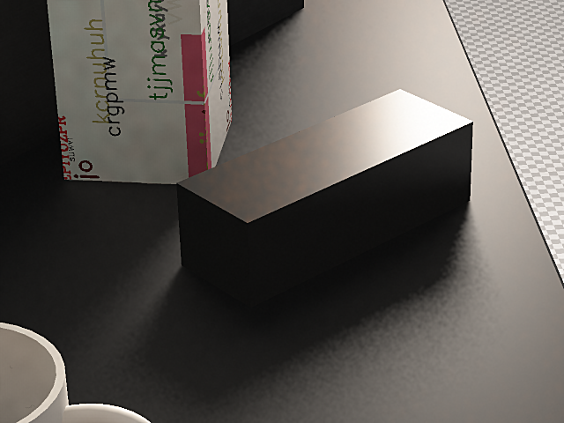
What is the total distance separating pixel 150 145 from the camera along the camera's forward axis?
841 mm

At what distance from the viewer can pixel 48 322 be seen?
0.744m

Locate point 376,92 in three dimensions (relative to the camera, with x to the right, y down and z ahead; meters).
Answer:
(0.052, -0.065, 0.938)

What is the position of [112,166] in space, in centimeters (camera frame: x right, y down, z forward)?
(-8.5, -2.2, 85.0)

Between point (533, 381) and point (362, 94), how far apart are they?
0.279 metres

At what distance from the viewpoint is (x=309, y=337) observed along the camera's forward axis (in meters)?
0.730

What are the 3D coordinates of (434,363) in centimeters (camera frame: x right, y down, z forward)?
(6.4, 6.3, 71.1)

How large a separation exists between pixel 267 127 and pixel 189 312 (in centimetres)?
18.2

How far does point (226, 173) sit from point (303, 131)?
0.053 meters

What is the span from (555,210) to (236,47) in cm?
138.6

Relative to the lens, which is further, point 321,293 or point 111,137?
point 111,137

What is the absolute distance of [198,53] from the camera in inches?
32.00

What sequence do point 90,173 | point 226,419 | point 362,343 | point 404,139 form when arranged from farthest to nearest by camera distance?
1. point 90,173
2. point 404,139
3. point 362,343
4. point 226,419

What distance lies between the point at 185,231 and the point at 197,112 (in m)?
0.081

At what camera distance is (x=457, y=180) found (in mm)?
818

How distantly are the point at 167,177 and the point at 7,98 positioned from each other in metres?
0.093

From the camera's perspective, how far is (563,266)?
219.2 cm

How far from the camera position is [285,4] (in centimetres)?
102.8

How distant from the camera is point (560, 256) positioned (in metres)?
2.213

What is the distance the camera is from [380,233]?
0.793 meters

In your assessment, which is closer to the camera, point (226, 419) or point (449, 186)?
point (226, 419)

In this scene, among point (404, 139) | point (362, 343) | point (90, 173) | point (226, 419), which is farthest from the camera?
point (90, 173)

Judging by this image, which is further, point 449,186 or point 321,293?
point 449,186
